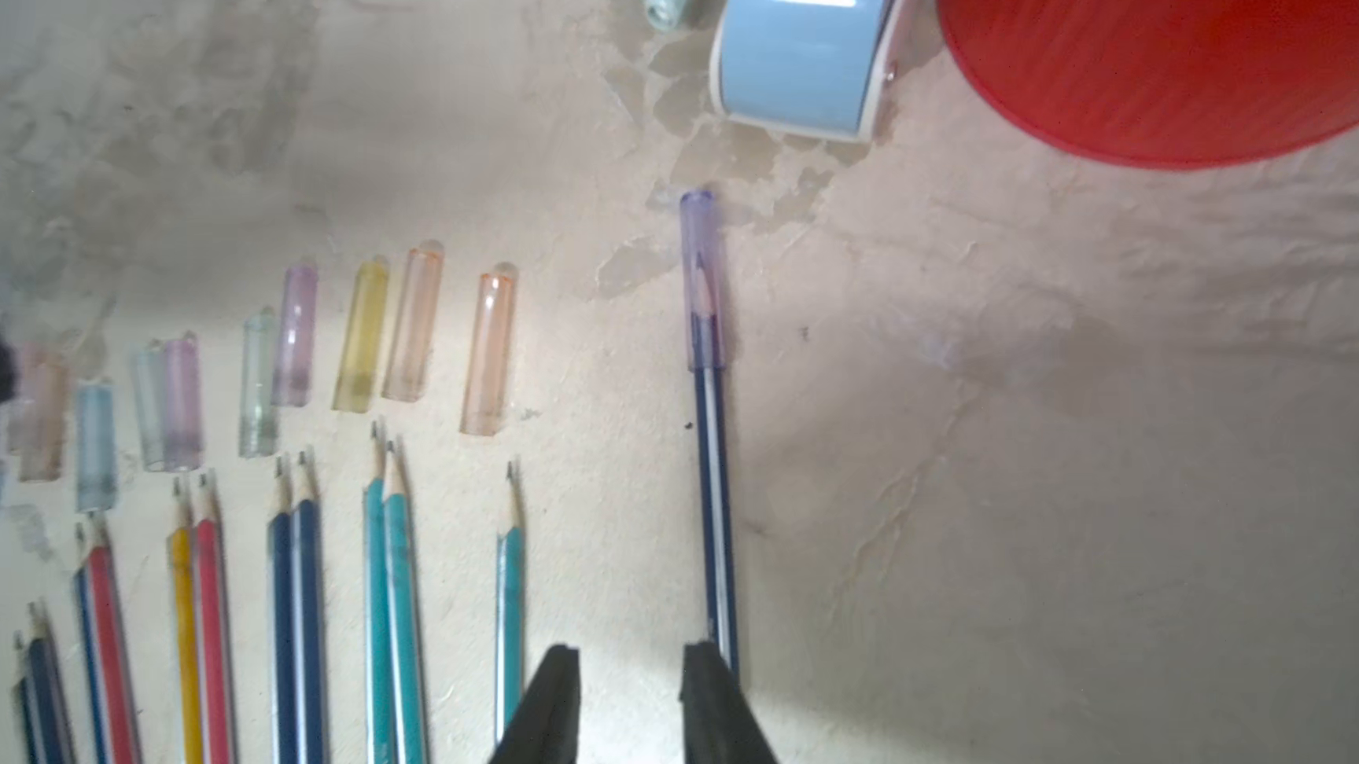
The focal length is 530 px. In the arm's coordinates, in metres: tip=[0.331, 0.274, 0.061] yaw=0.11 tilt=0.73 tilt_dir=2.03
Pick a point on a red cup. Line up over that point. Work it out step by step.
Red cup: at (1151, 35)
Going straight down, the gripper lands at: (688, 626)
Offset right in the picture ≈ 0.095 m
Offset up in the picture ≈ 0.108 m
Picture right, in the arm's axes = (cos(yaw), sin(yaw)) = (cos(0.11), sin(0.11)) = (0.994, 0.110)
Picture up, in the arm's axes = (-sin(yaw), cos(yaw)) = (-0.110, 0.994)
Move = offset right * picture right + offset up * picture up = 0.095 * (0.994, 0.110) + 0.108 * (-0.110, 0.994) = (0.083, 0.118) m
Target = tip + move = (0.331, 0.274) + (0.083, 0.118) = (0.414, 0.392) m
Length of the move = sqrt(0.083^2 + 0.118^2) = 0.144 m
Lined up to begin with (within 0.02 m)? 0.144 >= 0.02, so no
